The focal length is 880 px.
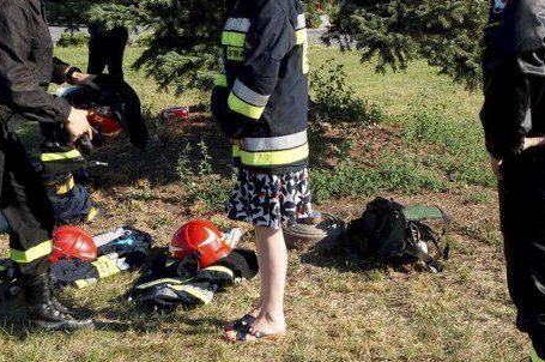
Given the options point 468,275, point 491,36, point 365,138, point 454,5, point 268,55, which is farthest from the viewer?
point 365,138

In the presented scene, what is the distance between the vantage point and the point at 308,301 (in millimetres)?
4902

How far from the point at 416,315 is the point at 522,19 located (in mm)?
2301

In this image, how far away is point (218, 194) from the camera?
22.2 ft

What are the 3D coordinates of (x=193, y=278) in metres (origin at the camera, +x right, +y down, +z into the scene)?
(-0.44, 0.55, 4.98)

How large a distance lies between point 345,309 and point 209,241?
93 centimetres

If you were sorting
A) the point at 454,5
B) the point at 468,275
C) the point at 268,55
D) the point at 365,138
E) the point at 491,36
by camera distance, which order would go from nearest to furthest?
1. the point at 491,36
2. the point at 268,55
3. the point at 468,275
4. the point at 454,5
5. the point at 365,138

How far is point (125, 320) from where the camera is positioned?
473 cm

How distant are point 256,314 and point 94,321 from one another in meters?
0.89

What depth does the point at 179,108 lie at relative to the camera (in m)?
9.07

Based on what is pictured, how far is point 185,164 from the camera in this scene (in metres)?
7.39

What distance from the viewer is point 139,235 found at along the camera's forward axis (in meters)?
5.83

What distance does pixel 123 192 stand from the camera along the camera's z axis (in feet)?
23.2

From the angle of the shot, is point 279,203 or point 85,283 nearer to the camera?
point 279,203

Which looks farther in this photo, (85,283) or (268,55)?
(85,283)

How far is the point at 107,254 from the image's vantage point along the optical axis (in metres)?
5.55

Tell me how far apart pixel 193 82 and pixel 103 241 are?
1.42 metres

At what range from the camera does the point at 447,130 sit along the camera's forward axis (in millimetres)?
8719

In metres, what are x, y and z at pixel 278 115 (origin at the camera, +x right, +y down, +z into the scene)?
(0.03, -0.31, 4.13)

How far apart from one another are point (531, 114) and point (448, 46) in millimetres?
3575

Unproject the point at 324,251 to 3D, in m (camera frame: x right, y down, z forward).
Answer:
(0.33, 0.44, 5.59)

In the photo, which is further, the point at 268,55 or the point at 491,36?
the point at 268,55

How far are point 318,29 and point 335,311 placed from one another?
2.99 meters
